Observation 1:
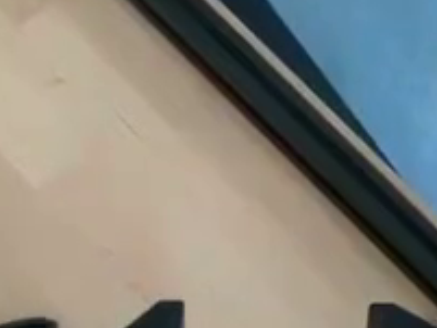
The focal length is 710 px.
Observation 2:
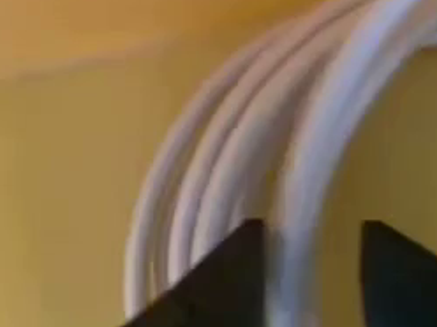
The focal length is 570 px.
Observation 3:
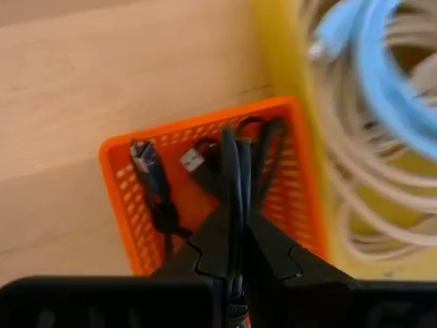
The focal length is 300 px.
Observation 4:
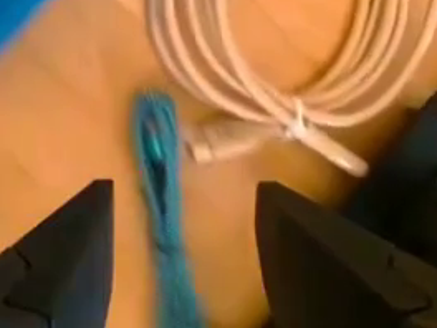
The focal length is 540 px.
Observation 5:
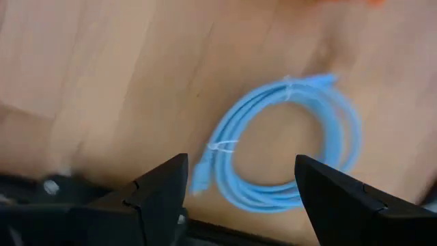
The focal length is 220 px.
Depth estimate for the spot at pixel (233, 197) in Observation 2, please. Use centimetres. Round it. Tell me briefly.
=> 12 cm or so.
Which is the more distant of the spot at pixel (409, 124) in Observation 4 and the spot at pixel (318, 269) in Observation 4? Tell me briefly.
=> I'd go with the spot at pixel (409, 124) in Observation 4.
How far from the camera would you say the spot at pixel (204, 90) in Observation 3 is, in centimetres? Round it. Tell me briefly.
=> Looks like 22 cm.
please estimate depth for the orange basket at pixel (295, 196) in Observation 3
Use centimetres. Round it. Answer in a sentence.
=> The camera is 19 cm from the orange basket at pixel (295, 196) in Observation 3.
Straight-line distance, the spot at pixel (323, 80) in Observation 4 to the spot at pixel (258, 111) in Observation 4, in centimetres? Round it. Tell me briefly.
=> 5 cm or so.
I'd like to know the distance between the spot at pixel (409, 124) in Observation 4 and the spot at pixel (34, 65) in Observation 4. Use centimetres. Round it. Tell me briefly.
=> roughly 20 cm
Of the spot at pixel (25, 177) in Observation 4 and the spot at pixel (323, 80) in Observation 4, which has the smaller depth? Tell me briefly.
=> That's the spot at pixel (25, 177) in Observation 4.
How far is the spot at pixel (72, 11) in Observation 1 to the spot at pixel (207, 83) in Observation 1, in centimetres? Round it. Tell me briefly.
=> approx 7 cm
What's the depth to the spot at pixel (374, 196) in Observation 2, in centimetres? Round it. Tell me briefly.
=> Approximately 14 cm.
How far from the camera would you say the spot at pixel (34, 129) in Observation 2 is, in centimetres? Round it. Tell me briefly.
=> Close to 16 cm.
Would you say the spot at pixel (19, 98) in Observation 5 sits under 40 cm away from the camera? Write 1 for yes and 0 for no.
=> 1
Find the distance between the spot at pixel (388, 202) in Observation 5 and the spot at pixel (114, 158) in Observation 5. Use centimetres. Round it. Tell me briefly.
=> Around 20 cm, point to point.
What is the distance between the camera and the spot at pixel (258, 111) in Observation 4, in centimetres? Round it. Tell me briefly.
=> Its depth is about 28 cm.
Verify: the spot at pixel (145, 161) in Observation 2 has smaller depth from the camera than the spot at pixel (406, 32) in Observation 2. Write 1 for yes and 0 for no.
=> 0
